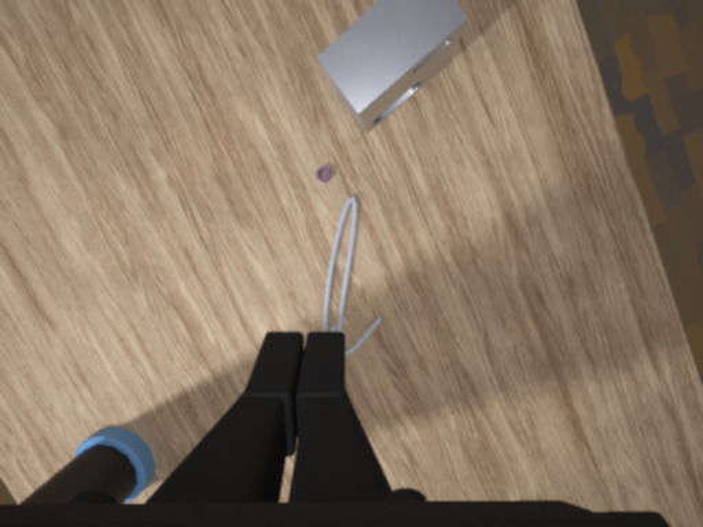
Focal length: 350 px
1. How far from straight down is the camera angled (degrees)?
13
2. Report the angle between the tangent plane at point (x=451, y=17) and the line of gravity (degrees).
90
